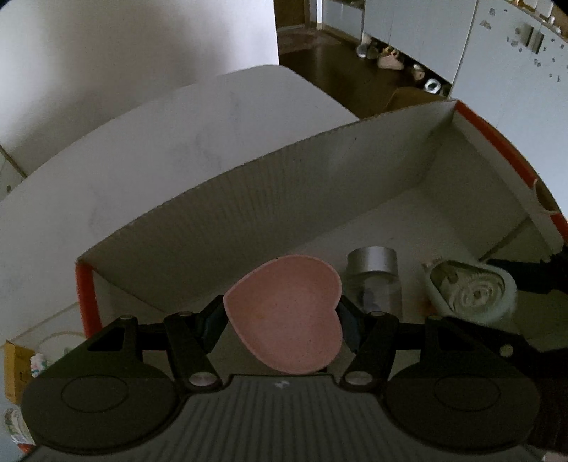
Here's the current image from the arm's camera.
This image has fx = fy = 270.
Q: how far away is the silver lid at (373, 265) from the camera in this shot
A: Roughly 17 centimeters from the viewpoint.
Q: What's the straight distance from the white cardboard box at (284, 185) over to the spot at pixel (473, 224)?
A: They're about 17 centimeters apart.
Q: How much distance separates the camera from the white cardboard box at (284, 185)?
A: Its depth is about 15 centimeters.
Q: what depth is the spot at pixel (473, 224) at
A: Looks like 19 centimeters.
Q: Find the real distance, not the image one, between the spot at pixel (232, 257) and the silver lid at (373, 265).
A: roughly 10 centimeters
